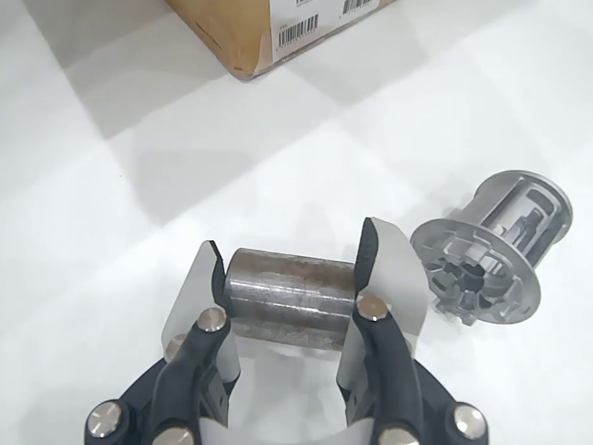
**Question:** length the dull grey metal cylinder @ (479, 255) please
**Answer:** approximately 7.2 centimeters

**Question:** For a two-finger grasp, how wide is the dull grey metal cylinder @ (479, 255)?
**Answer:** approximately 5.0 centimeters

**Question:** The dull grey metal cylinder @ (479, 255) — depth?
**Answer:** approximately 11.9 centimeters

